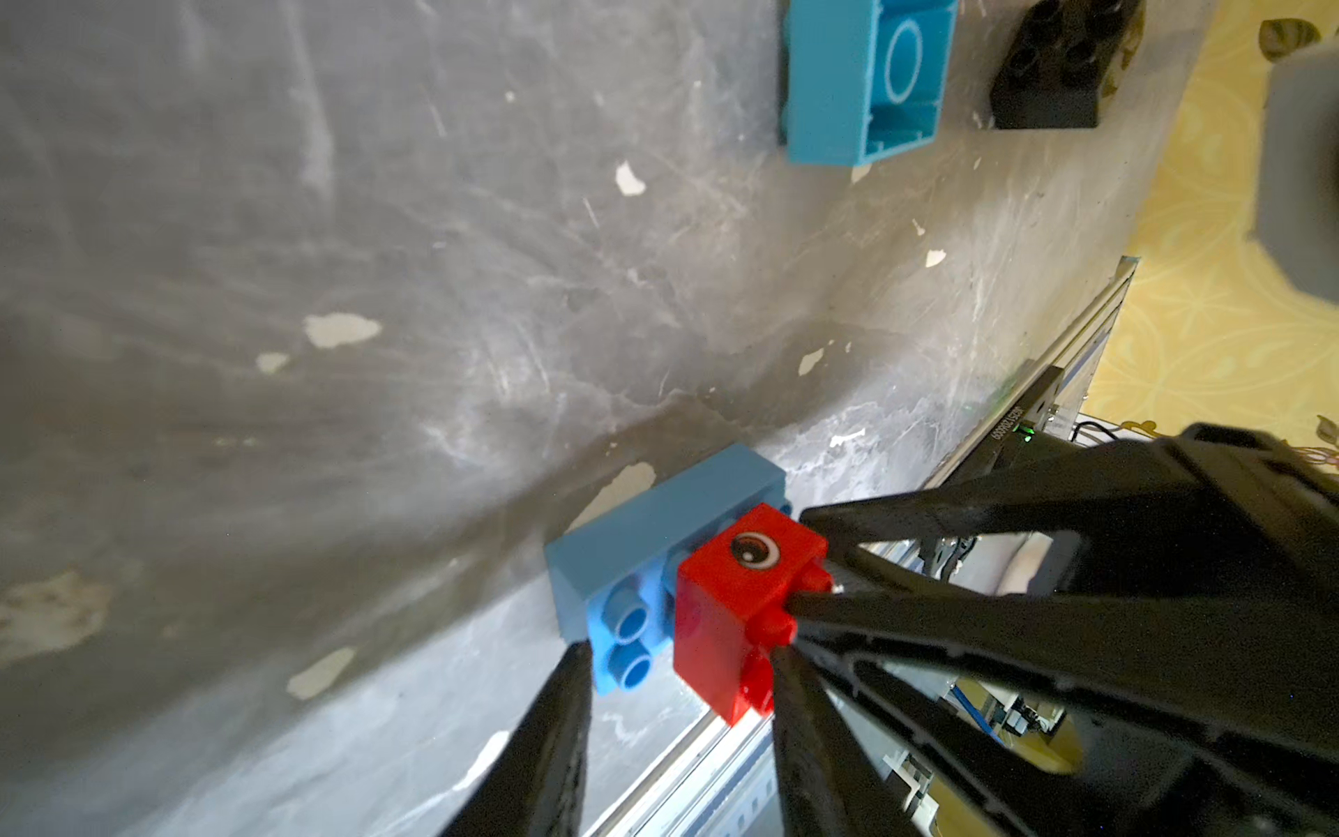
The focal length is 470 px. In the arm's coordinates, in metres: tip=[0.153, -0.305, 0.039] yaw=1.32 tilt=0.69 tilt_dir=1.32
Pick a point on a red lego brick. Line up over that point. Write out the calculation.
Red lego brick: pixel (739, 616)
Spot straight below the gripper: (642, 634)
Offset right in the picture ≈ 0.013 m
Offset up in the picture ≈ 0.010 m
Picture right, in the arm's axes = (cos(yaw), sin(yaw)) = (cos(1.32), sin(1.32)) = (0.248, 0.969)
Picture up, in the arm's axes = (-sin(yaw), cos(yaw)) = (-0.969, 0.248)
Move = offset right × picture right + offset up × picture up = 0.013 × (0.248, 0.969) + 0.010 × (-0.969, 0.248) = (-0.006, 0.015) m
New position = tip + move = (0.153, -0.305) + (-0.006, 0.015) = (0.147, -0.290) m
Distance to move = √((-0.006)² + 0.015²) = 0.016 m
Lined up before the move (within 0.02 m)? 0.016 < 0.02, so yes
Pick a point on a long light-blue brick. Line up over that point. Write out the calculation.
Long light-blue brick: pixel (651, 536)
Spot straight below the gripper: (642, 634)
Offset right in the picture ≈ 0.010 m
Offset up in the picture ≈ 0.013 m
Picture right, in the arm's axes = (cos(yaw), sin(yaw)) = (cos(1.32), sin(1.32)) = (0.248, 0.969)
Picture up, in the arm's axes = (-sin(yaw), cos(yaw)) = (-0.969, 0.248)
Move = offset right × picture right + offset up × picture up = 0.010 × (0.248, 0.969) + 0.013 × (-0.969, 0.248) = (-0.010, 0.013) m
New position = tip + move = (0.153, -0.305) + (-0.010, 0.013) = (0.143, -0.292) m
Distance to move = √((-0.010)² + 0.013²) = 0.016 m
Lined up before the move (within 0.02 m)? 0.016 < 0.02, so yes
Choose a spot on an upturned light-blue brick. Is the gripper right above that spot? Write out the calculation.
Upturned light-blue brick: pixel (861, 79)
Spot straight below the gripper: (642, 634)
Offset right in the picture ≈ 0.056 m
Offset up in the picture ≈ 0.099 m
Picture right, in the arm's axes = (cos(yaw), sin(yaw)) = (cos(1.32), sin(1.32)) = (0.248, 0.969)
Picture up, in the arm's axes = (-sin(yaw), cos(yaw)) = (-0.969, 0.248)
Move = offset right × picture right + offset up × picture up = 0.056 × (0.248, 0.969) + 0.099 × (-0.969, 0.248) = (-0.082, 0.079) m
New position = tip + move = (0.153, -0.305) + (-0.082, 0.079) = (0.071, -0.226) m
Distance to move = √((-0.082)² + 0.079²) = 0.114 m
Lined up (within 0.02 m)? 0.114 ≥ 0.02, so no
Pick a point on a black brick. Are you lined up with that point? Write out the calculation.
Black brick: pixel (1051, 64)
Spot straight below the gripper: (642, 634)
Offset right in the picture ≈ 0.183 m
Offset up in the picture ≈ 0.113 m
Picture right, in the arm's axes = (cos(yaw), sin(yaw)) = (cos(1.32), sin(1.32)) = (0.248, 0.969)
Picture up, in the arm's axes = (-sin(yaw), cos(yaw)) = (-0.969, 0.248)
Move = offset right × picture right + offset up × picture up = 0.183 × (0.248, 0.969) + 0.113 × (-0.969, 0.248) = (-0.064, 0.205) m
New position = tip + move = (0.153, -0.305) + (-0.064, 0.205) = (0.089, -0.100) m
Distance to move = √((-0.064)² + 0.205²) = 0.215 m
Lined up (within 0.02 m)? 0.215 ≥ 0.02, so no
